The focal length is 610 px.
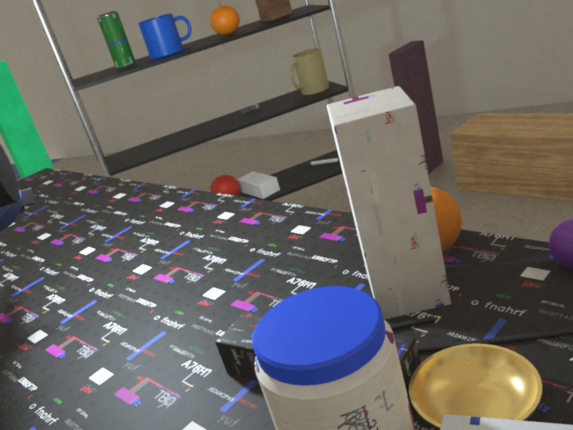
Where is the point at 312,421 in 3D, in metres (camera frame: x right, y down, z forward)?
(0.015, 0.118, 0.348)

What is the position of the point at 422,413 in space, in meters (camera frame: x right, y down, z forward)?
(0.097, 0.142, 0.434)

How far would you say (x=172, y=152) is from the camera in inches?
61.25

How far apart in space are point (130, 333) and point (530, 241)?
44.7 cm

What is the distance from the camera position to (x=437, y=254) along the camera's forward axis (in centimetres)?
55.4

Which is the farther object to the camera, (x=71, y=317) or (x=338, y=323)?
(x=71, y=317)

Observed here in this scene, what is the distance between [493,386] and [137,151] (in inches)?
52.50

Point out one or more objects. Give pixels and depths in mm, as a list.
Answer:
- box (391, 200): 531 mm
- bowl (475, 384): 471 mm
- jar (330, 363): 334 mm

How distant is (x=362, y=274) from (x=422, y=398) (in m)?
0.220

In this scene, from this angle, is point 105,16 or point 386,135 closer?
point 386,135

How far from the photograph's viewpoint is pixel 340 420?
0.346m

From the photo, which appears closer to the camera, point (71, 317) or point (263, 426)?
point (263, 426)

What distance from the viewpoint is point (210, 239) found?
2.806ft

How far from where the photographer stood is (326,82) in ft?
5.616

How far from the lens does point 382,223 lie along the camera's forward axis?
1.772 feet

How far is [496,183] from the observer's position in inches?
91.13

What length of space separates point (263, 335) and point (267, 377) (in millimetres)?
25

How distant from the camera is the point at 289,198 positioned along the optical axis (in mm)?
2832
